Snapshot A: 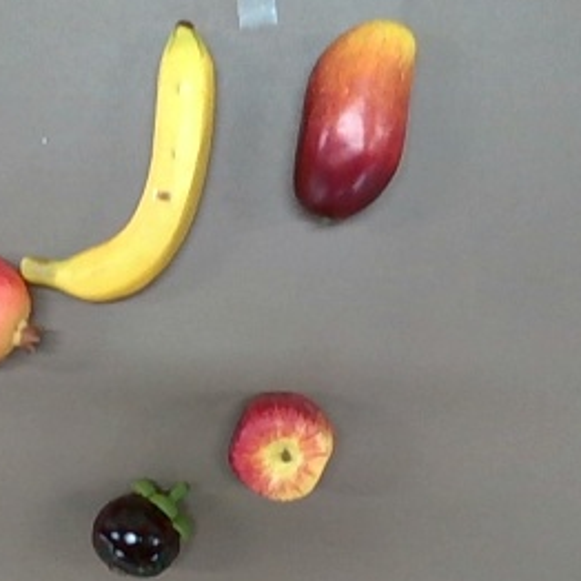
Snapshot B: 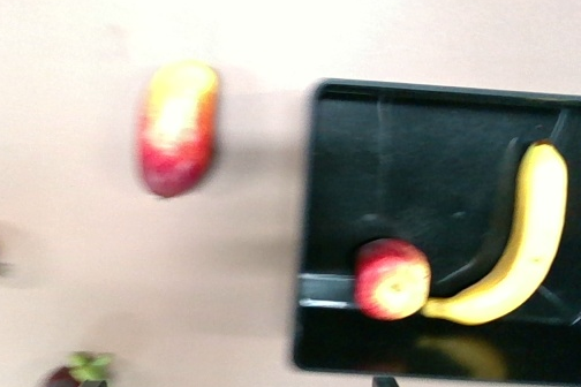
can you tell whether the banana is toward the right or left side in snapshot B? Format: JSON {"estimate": "right"}
